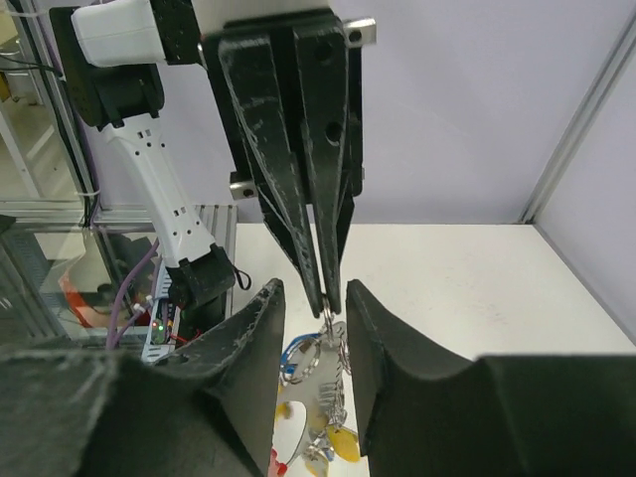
Prompt: For the spot at pixel (506, 248) and the spot at pixel (32, 323), whose distance to the camera is larger?
Response: spot at pixel (32, 323)

Prompt: How much more depth does the spot at pixel (37, 76) have than the spot at pixel (270, 218), in mm? Just the number.
Response: 389

Prompt: How far is the spot at pixel (411, 310) from me, looking through this camera, in mm? Just the number.
Response: 686

Prompt: What's the range from the camera to the spot at pixel (608, 292), in mm? Just the number.
Response: 759

